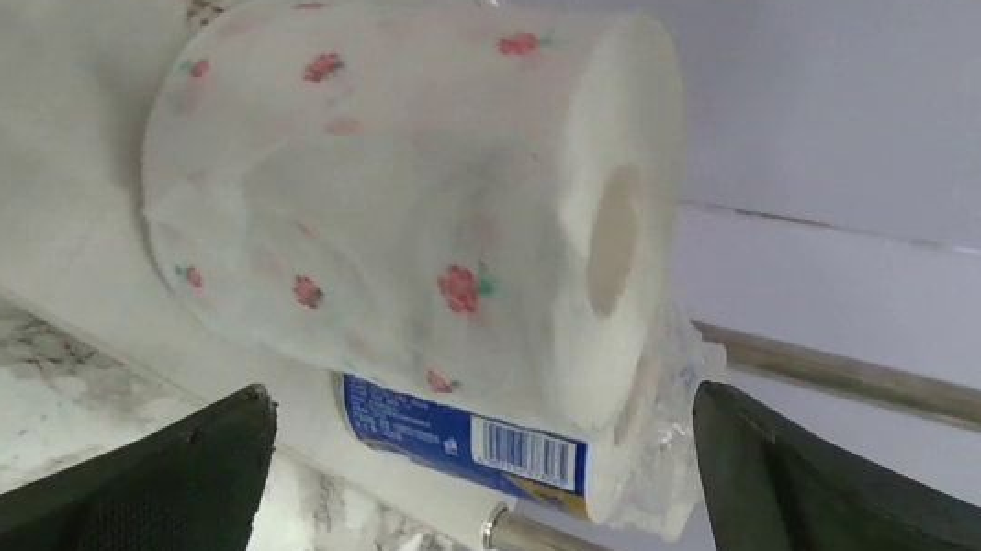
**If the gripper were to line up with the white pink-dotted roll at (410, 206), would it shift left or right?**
Left

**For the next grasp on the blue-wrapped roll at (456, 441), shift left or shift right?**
Left

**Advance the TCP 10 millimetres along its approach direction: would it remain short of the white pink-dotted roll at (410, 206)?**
Yes

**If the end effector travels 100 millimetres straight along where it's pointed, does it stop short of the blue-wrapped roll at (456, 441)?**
No

